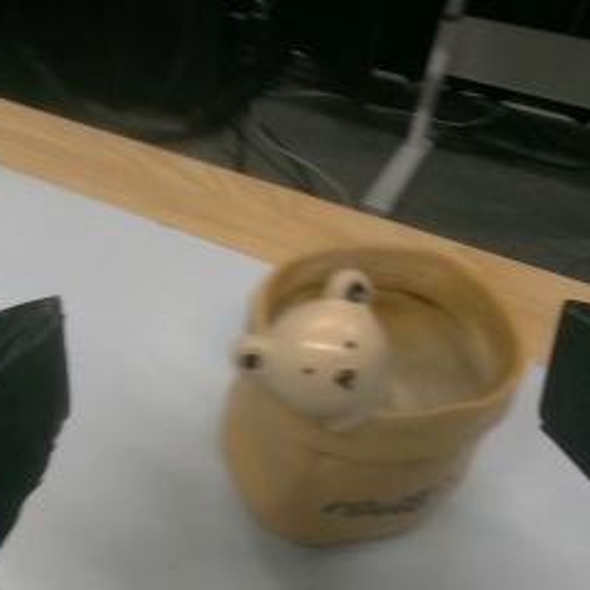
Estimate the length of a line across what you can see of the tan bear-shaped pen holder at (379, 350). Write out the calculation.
Real size ≈ 9.5 cm
Opposite edges: (351, 539), (394, 250)
Size in the image = sqrt((394 - 351)^2 + (539 - 250)^2) = 292 px
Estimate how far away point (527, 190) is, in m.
1.525
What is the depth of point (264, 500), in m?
0.168
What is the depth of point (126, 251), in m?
0.283
